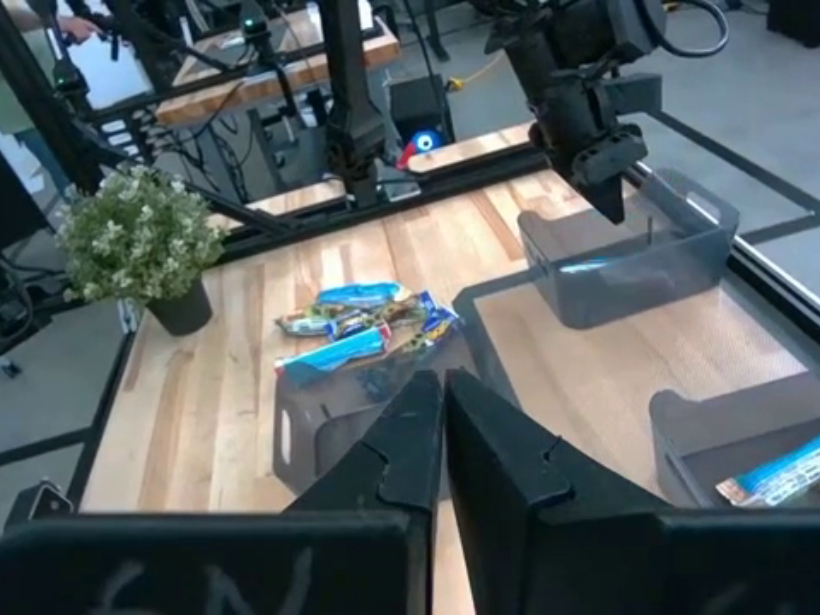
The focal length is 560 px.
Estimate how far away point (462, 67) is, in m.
3.947
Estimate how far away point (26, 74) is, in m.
0.652
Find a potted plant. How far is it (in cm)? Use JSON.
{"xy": [140, 245], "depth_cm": 61.0}
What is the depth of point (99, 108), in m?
1.752
